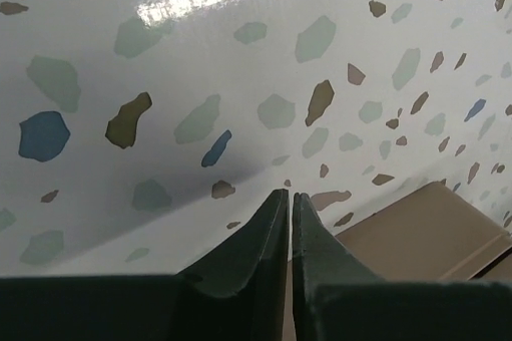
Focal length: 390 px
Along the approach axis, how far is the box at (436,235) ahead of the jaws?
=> 0.9 inches from the fingertips.
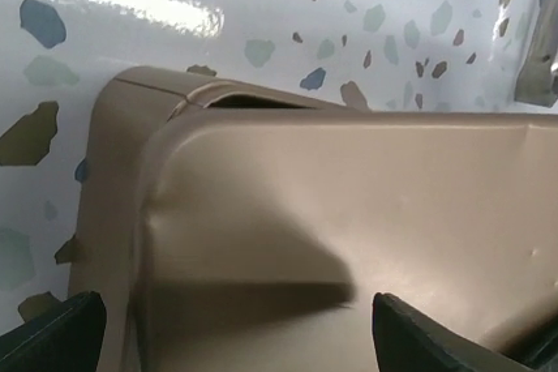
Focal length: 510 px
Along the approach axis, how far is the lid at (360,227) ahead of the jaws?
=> 0.5 inches from the fingertips.
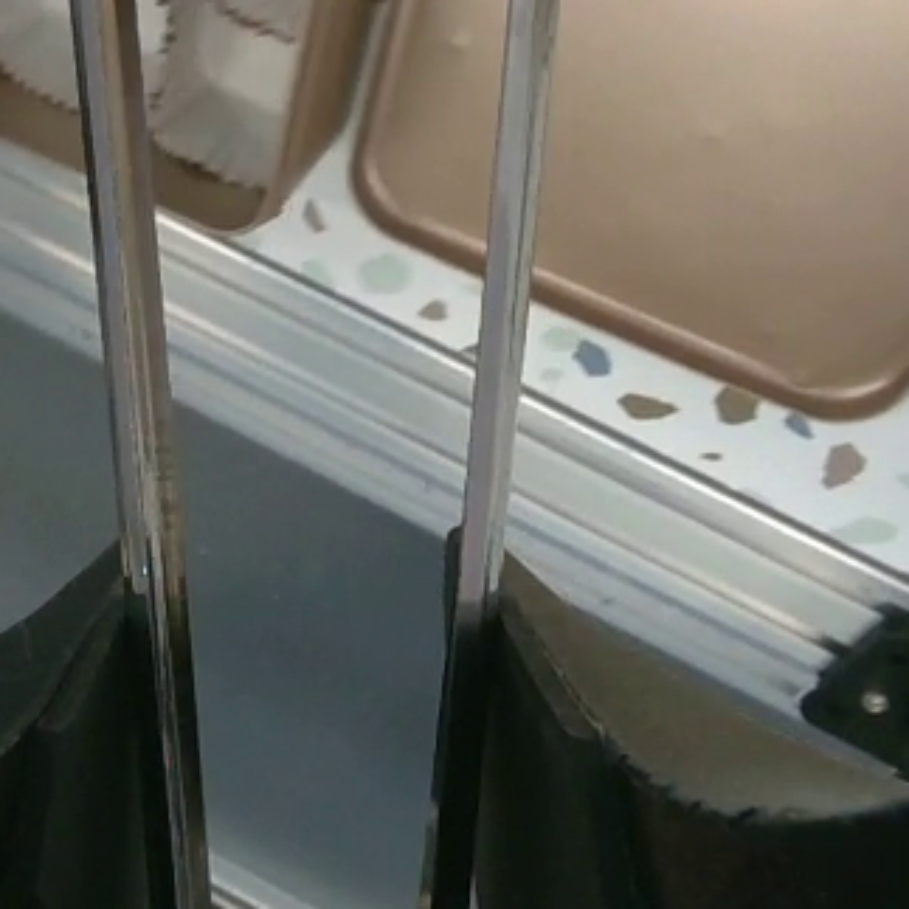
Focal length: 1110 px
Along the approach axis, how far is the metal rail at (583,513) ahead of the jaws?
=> 6.4 inches from the fingertips.
